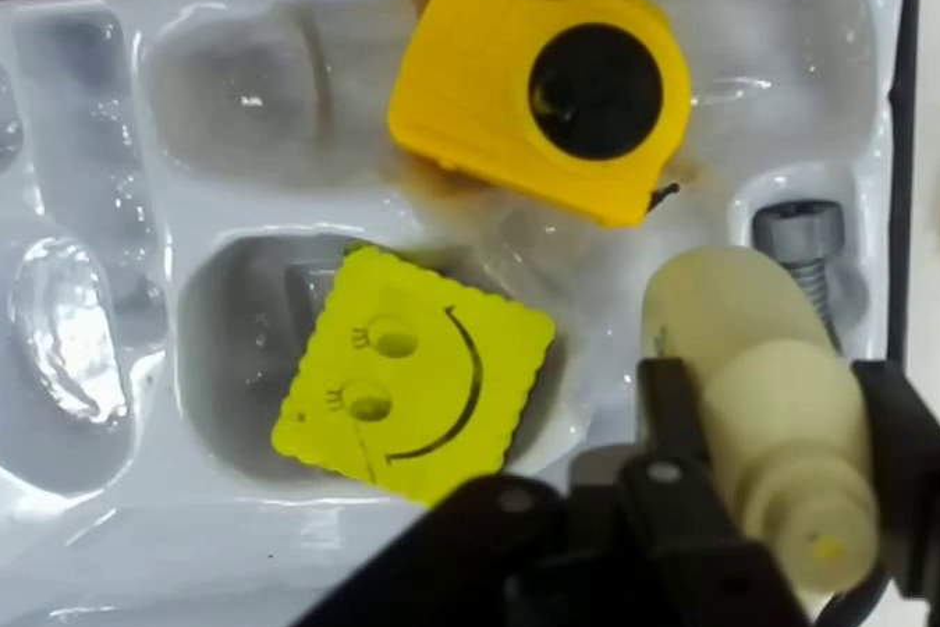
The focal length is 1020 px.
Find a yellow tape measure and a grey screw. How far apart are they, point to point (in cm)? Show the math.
Yellow tape measure: pixel (521, 77), depth ≈ 22.1 cm
Grey screw: pixel (798, 230), depth ≈ 22.8 cm
Gap in the image plane ≈ 6.9 cm
Depth gap = 22.8 - 22.1 = 0.7 cm
Distance = sqrt(gap in the image plane^2 + depth gap^2) = sqrt(6.9^2 + 0.7^2) = 6.9 cm
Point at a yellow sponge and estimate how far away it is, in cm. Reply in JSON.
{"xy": [424, 371], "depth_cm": 22.5}
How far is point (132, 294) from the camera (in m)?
0.231
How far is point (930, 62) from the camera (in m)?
0.268
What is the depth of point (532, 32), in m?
0.220
